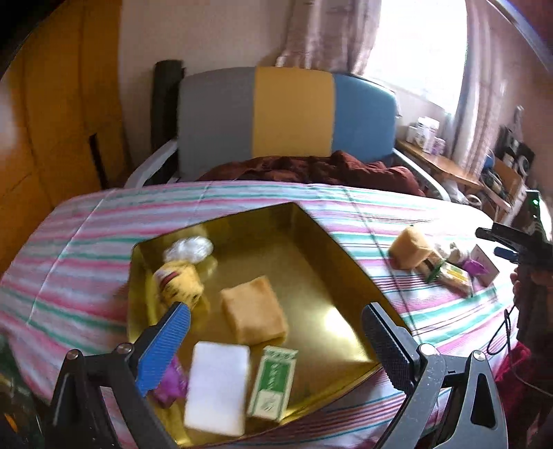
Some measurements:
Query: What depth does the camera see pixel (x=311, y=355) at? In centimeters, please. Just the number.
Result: 21.6
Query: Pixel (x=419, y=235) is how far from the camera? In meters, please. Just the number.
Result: 0.295
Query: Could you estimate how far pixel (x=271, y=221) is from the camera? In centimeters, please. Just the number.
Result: 35.3
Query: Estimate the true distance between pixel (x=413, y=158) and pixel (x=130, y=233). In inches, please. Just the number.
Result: 55.4
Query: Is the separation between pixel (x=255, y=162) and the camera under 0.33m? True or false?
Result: False
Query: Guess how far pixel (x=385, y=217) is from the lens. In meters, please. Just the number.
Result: 0.441
